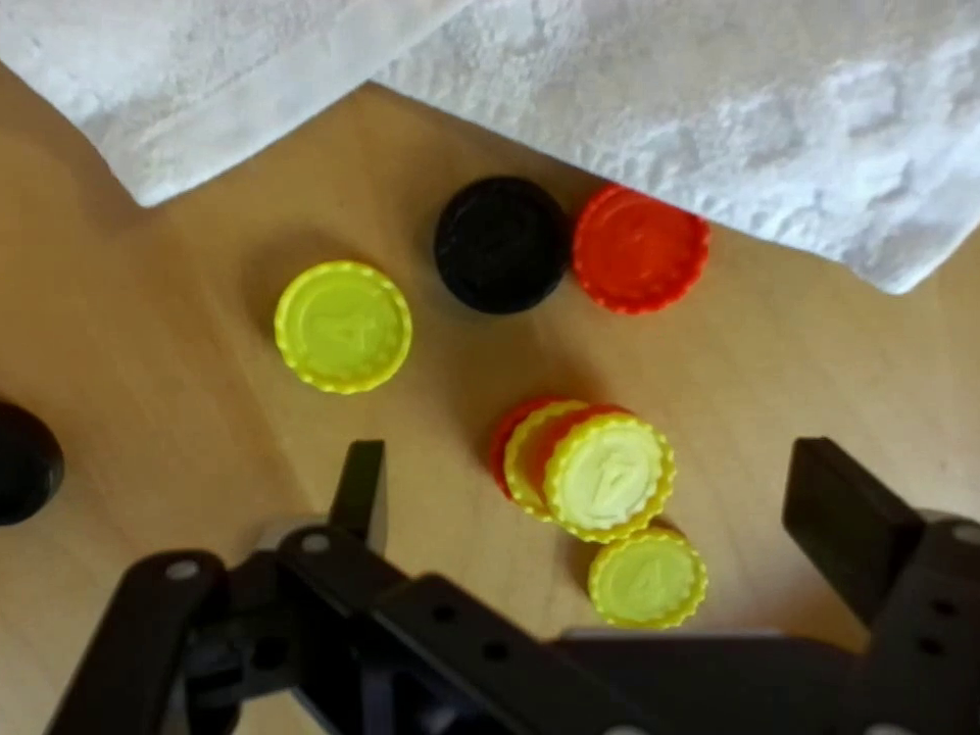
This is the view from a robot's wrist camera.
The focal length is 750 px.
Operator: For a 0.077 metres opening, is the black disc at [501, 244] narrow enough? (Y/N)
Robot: Y.
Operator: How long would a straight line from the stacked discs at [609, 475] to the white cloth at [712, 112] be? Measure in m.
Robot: 0.081 metres.
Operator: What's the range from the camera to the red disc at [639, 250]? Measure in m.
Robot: 0.173 metres.
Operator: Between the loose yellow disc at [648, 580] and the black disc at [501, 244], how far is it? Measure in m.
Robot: 0.100 metres.
